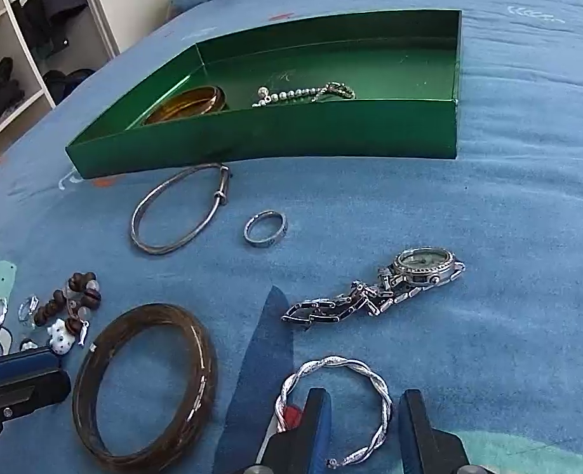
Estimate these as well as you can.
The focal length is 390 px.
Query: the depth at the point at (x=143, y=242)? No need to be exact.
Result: Around 216 mm
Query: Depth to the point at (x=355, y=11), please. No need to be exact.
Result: Around 507 mm
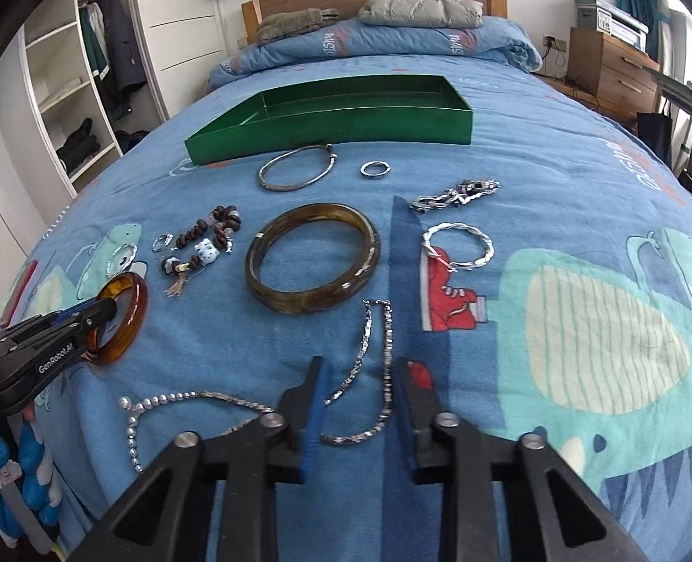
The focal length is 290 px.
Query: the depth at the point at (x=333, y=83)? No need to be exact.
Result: Around 377 mm
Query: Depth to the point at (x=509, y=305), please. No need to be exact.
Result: Around 121 mm
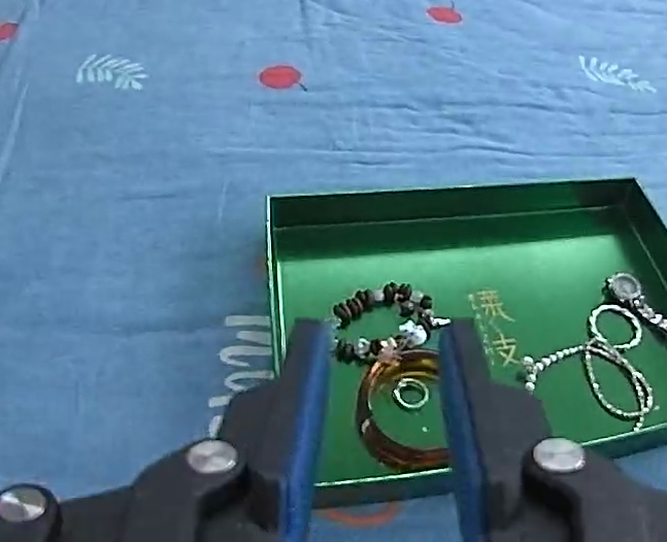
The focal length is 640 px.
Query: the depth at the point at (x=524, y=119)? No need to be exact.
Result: Around 590 mm
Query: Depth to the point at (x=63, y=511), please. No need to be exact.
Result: Around 80 mm
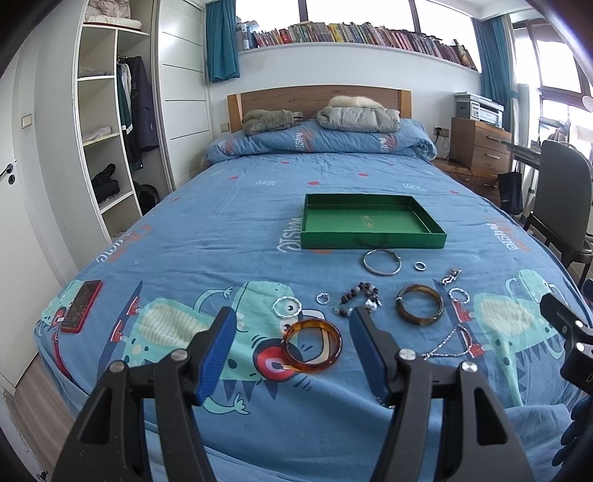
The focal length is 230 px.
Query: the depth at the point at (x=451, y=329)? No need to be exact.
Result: Around 250 mm
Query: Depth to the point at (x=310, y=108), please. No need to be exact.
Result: Around 1614 mm
